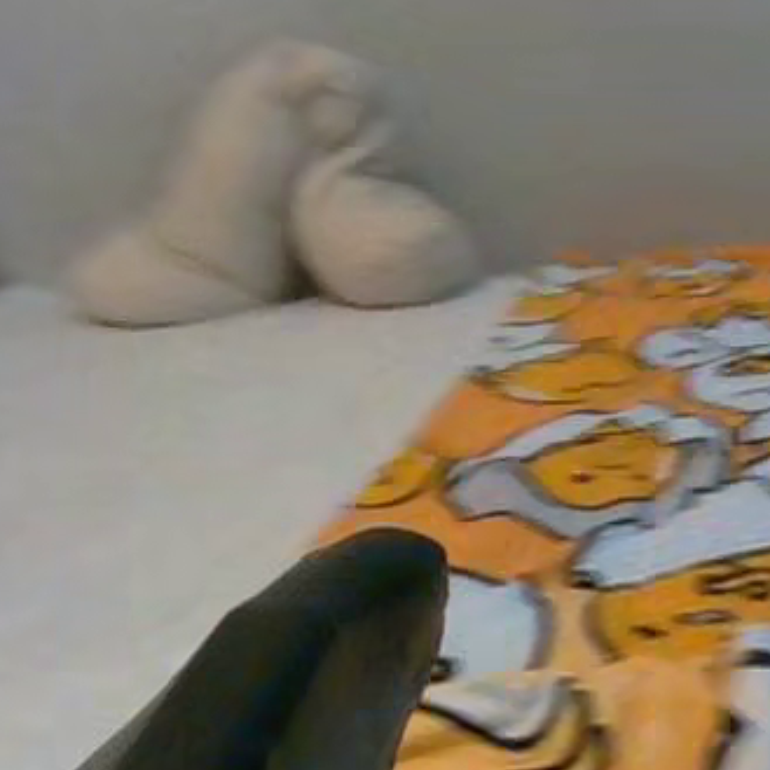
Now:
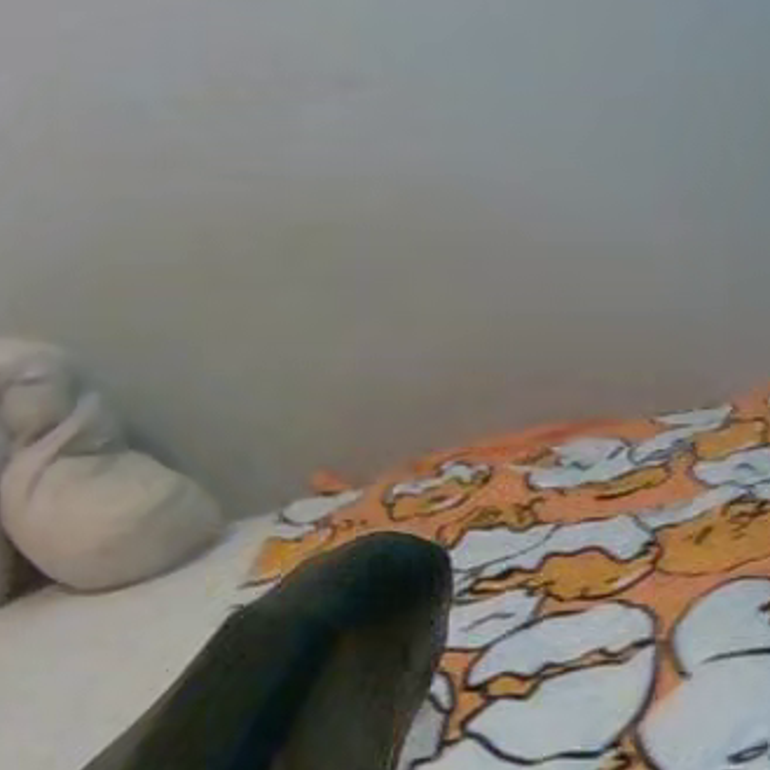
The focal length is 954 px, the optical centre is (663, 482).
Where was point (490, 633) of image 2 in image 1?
[760, 402]
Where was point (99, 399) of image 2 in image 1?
[392, 127]
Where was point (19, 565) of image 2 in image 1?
[297, 268]
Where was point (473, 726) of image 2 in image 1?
[755, 471]
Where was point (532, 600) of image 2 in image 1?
out of view
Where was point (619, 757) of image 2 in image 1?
out of view
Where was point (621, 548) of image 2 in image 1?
out of view
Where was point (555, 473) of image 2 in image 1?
out of view
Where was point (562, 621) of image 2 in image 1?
out of view
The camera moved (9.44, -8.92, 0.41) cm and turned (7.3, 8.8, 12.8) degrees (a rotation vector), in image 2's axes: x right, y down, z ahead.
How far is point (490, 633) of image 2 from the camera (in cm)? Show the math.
Same point in image 1: (760, 402)
Lens distortion: small
Corrected for the turn = (760, 402) rotated by (-7.3, -8.8, -12.8) degrees = (608, 520)
Shift in x = 608 − 490 = 118 px
Pixels from centre = 608 − 663 = -55 px
Depth = (focal length × move right − pixels from centre × move ahead) ÷ shift = (954 × 9.44 − (-55) × 0.41) ÷ 118 = (9005.76 − (-22.55)) ÷ 118 = 9028.31 ÷ 118 = 76.5 cm
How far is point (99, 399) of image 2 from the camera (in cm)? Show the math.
Same point in image 1: (392, 127)
Lens distortion: small
Corrected for the turn = (392, 127) rotated by (-7.3, -8.8, -12.8) degrees = (177, 328)
Shift in x = 177 − 99 = 78 px
Pixels from centre = 177 − 663 = -486 px
Depth = (focal length × move right − pixels from centre × move ahead) ÷ shift = (954 × 9.44 − (-486) × 0.41) ÷ 78 = (9005.76 − (-199.26)) ÷ 78 = 9205.02 ÷ 78 = 118.0 cm
